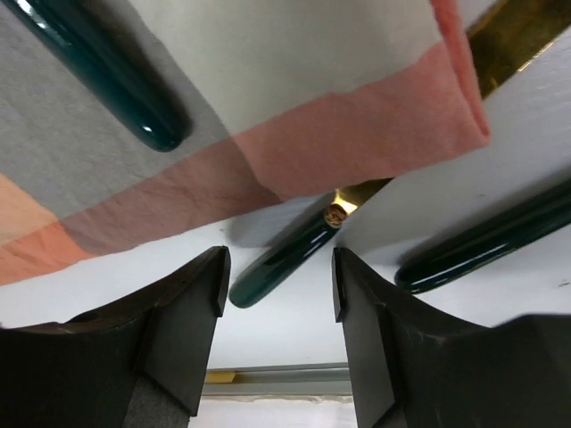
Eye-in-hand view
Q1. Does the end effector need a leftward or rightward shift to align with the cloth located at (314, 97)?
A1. Right, I think.

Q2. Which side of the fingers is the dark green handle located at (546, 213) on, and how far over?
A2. 8.5 cm right, approximately.

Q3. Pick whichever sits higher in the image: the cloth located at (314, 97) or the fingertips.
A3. In the image, the cloth located at (314, 97) appears higher than the fingertips.

